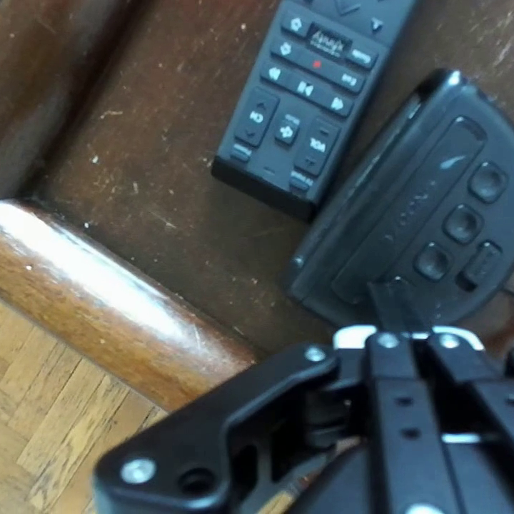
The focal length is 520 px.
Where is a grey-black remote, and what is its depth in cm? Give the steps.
Position in the image: (300, 100)
Edges: (256, 61), (359, 111)
Apparent size = √((359 − 256)² + (111 − 61)²) = 114 px
Actual size ≈ 4.2 cm
Distance from the camera = focal length × actual size / apparent size = 520 × 4.2 / 114 = 19.2 cm
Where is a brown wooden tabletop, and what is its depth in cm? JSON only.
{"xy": [151, 235], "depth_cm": 22.1}
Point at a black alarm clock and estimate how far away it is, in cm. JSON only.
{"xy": [482, 235], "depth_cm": 17.0}
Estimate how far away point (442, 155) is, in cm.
16.7
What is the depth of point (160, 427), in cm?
9.4
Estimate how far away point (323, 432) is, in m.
0.123
